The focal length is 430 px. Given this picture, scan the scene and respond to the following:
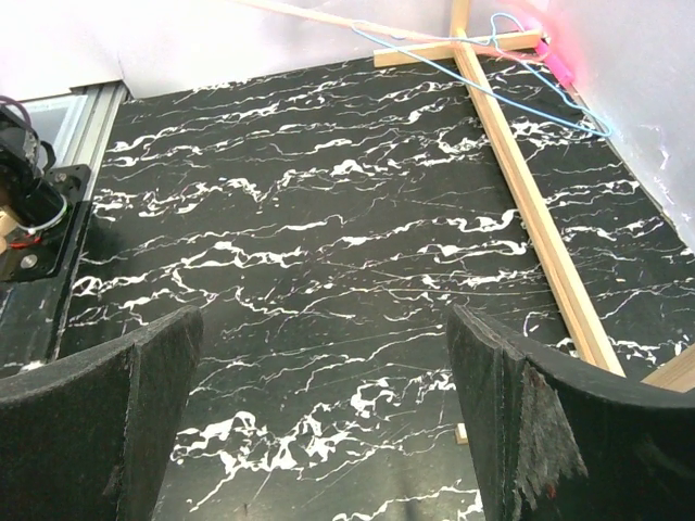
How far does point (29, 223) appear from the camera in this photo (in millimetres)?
540

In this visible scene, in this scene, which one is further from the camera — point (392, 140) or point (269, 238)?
point (392, 140)

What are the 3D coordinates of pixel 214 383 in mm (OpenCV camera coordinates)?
(-134, 119, 426)

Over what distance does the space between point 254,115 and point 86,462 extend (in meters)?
0.65

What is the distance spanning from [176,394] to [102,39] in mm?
773

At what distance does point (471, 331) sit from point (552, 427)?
0.04 meters

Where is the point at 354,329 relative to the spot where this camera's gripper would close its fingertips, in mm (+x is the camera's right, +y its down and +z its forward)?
(15, 51, 296)

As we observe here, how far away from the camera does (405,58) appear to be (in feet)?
2.30

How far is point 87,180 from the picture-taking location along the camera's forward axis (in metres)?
0.62

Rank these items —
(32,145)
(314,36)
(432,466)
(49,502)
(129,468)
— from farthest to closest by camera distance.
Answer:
(314,36) → (32,145) → (432,466) → (129,468) → (49,502)

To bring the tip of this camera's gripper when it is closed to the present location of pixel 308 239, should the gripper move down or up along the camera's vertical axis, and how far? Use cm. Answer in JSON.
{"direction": "up", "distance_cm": 4.7}

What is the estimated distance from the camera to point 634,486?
62 millimetres

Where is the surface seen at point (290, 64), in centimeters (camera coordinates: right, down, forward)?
(-9.9, -34.3, 72.9)

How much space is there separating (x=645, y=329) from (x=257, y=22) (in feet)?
2.25

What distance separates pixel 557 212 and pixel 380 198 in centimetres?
21.3

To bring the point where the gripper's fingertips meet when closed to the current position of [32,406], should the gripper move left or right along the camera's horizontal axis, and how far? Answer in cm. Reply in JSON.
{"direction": "left", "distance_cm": 4.1}

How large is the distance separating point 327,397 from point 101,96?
679 mm

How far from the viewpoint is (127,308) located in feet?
1.59

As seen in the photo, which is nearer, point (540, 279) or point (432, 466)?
point (432, 466)

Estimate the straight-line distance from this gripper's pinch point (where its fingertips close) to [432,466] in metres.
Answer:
0.28

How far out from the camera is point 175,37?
2.267 feet

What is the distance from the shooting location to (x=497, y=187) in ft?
1.76

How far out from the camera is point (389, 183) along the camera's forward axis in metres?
0.56

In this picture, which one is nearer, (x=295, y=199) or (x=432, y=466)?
(x=432, y=466)

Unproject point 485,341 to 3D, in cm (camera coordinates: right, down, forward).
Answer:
(3.6, 2.0, 11.2)

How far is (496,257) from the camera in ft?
1.57

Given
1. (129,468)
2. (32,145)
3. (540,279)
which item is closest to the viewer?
(129,468)
